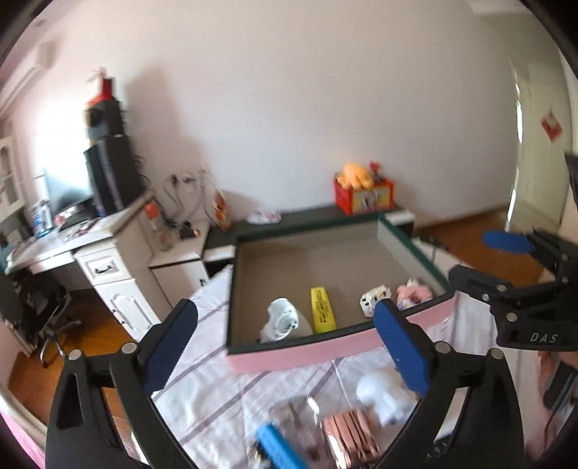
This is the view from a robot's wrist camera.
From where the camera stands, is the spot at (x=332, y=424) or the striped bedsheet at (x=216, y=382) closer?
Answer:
spot at (x=332, y=424)
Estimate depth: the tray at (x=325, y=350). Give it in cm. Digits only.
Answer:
20.9
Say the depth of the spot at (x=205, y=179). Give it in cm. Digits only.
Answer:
120.1
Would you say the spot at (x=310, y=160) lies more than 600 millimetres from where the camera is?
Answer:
yes
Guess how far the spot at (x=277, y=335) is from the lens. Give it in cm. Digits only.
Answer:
22.2
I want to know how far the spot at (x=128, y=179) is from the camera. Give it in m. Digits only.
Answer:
0.926
